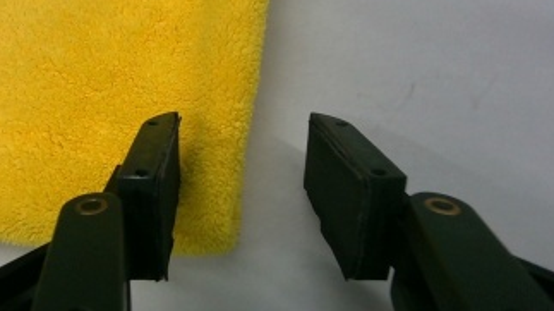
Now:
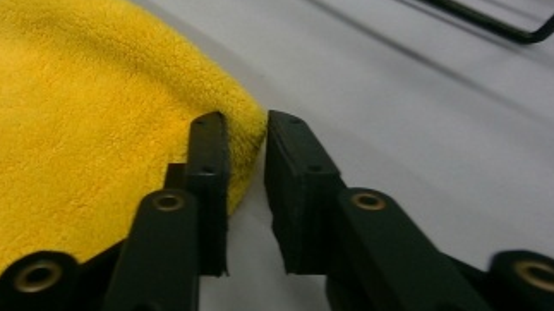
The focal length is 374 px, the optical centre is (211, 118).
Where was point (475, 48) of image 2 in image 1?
out of view
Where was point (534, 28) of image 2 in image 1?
out of view
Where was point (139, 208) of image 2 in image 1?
on the gripper
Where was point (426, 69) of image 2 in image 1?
out of view
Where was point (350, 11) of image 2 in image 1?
out of view
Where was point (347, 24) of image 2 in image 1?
out of view
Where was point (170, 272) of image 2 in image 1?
on the gripper
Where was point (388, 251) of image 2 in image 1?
on the gripper
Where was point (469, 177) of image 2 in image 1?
out of view
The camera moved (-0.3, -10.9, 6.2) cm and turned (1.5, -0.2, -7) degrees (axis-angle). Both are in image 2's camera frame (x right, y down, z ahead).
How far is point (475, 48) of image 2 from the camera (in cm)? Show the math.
Match in image 1: out of view, so can't triangulate
Depth ≈ 13.1 cm
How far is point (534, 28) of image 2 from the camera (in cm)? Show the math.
Match in image 1: out of view, so can't triangulate
Depth ≈ 13.2 cm
